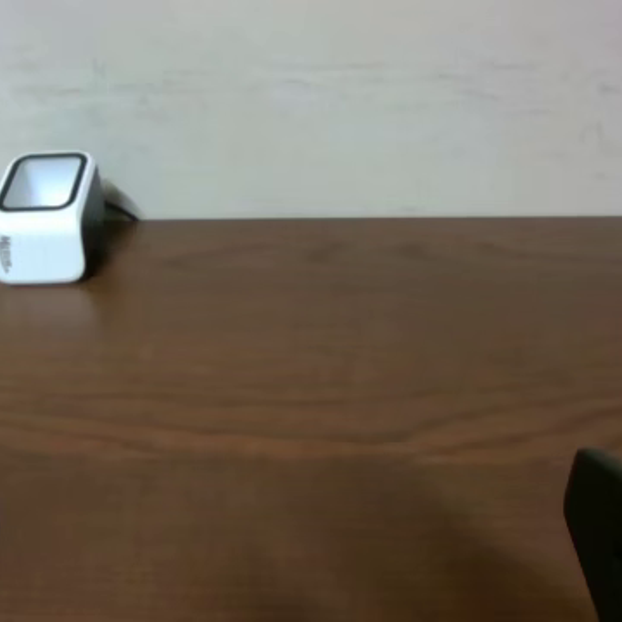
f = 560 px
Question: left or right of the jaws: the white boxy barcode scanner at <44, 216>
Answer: Hmm, left.

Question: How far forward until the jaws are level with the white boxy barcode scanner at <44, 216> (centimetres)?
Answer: 39.2 cm.

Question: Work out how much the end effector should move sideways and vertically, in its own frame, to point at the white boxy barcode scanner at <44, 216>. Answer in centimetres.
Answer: Move 19.3 cm to the left and 5.5 cm down.

